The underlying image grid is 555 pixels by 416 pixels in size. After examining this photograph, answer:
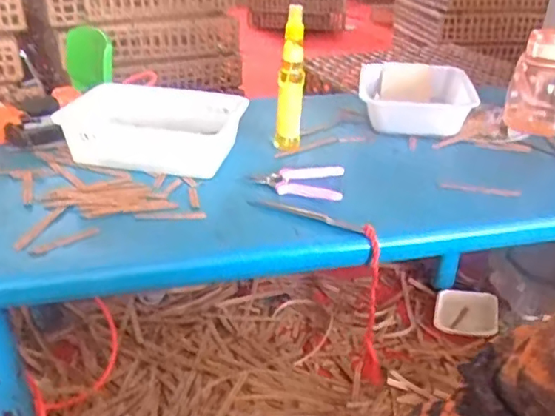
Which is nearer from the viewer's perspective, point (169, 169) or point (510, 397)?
point (510, 397)

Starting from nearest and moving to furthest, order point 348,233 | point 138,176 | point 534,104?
point 348,233, point 138,176, point 534,104

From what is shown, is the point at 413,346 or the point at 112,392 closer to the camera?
the point at 112,392

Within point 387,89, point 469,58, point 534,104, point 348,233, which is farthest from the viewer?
point 469,58

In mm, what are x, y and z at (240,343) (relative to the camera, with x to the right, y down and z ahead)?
(-84, 302, 1298)

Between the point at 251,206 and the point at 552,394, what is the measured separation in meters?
0.569

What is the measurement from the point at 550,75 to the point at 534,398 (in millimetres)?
873

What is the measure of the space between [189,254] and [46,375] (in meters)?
0.666

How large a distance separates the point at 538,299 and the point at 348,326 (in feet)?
1.478

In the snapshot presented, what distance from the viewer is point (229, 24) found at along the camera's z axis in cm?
236.0

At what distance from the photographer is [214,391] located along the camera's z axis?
1.154 m

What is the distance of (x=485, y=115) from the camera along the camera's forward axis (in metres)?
1.147

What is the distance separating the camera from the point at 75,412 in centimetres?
112.2

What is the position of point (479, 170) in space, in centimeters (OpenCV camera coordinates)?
(36.7, -6.8, 105.7)

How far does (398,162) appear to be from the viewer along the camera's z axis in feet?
3.398

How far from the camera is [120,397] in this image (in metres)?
1.154

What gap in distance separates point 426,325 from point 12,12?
160.3 centimetres

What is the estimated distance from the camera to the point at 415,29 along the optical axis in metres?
2.689

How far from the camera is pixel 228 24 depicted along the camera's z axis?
235.0 cm

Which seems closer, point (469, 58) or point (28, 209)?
point (28, 209)

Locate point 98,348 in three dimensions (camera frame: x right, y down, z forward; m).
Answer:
(-0.391, 0.307, 1.270)

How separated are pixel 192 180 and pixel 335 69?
3.194 feet

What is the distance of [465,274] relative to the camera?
150.4 cm
